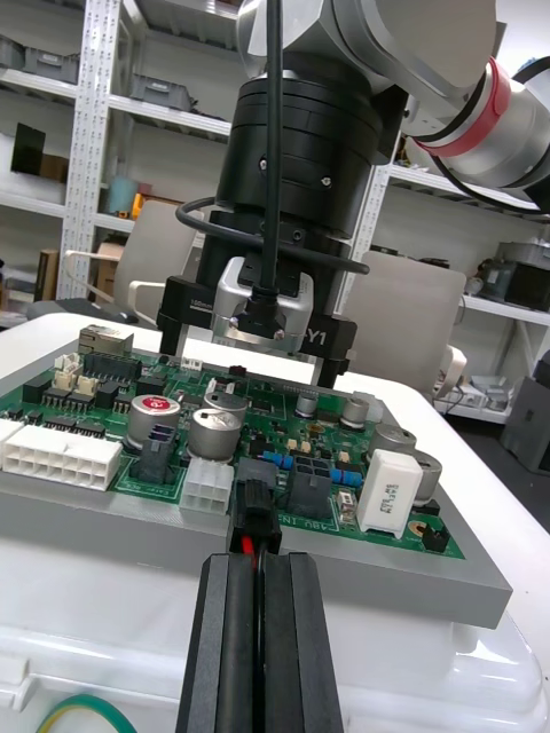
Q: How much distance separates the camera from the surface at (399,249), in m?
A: About 2.92 m.
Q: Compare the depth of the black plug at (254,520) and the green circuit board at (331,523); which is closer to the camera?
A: That's the black plug.
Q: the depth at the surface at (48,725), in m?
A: That's 0.15 m.
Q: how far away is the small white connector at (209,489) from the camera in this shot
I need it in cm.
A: That's 14 cm.
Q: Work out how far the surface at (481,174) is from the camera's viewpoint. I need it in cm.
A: Around 33 cm.
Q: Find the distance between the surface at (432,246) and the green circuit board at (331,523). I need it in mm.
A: Looks like 3084 mm.
